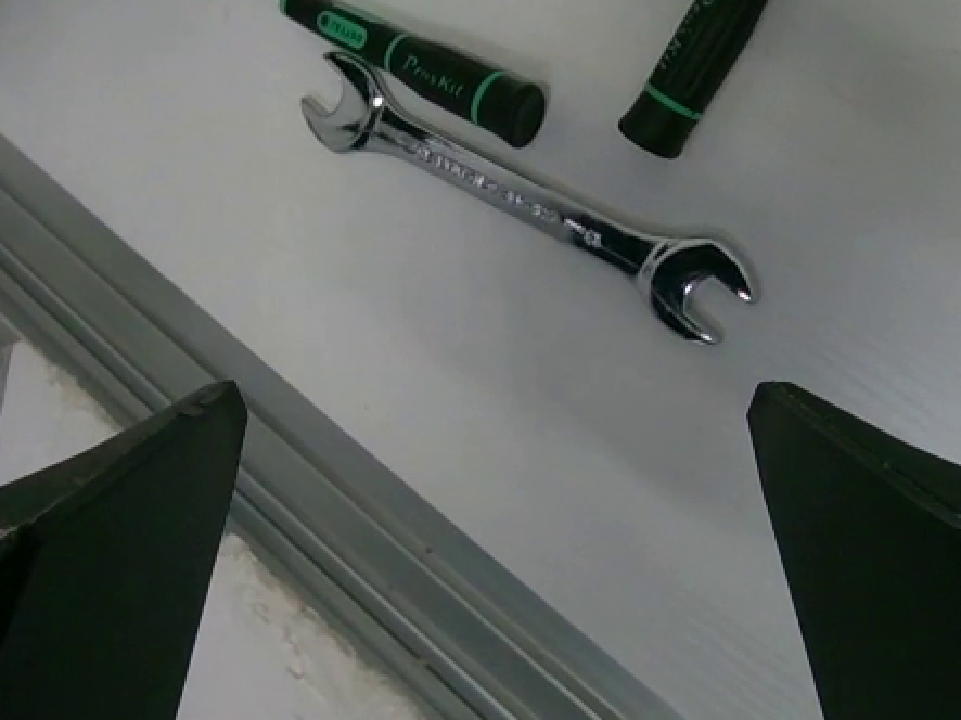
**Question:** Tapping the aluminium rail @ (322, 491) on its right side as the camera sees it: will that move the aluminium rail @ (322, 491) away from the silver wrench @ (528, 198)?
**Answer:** yes

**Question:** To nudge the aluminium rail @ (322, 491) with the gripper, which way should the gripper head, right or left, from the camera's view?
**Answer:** left

